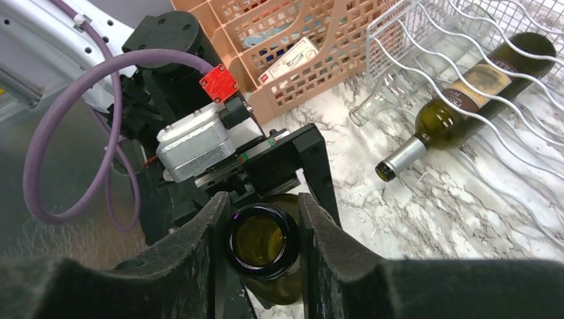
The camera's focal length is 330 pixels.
<question>Can you tell how far the point at x=65, y=70 is from the camera? A rough figure will do.</question>
<answer>about 41 centimeters</answer>
<question>Compute the depth of the point at x=425, y=230 in camera coordinates. A rough figure will do.</question>
<answer>about 45 centimeters</answer>
<question>what is distance of the point at x=273, y=273 to the camera
A rough figure will do.</question>
<answer>about 13 centimeters</answer>
<question>The point at x=373, y=37 closer than the point at x=252, y=264? Answer yes or no.</question>
<answer>no</answer>
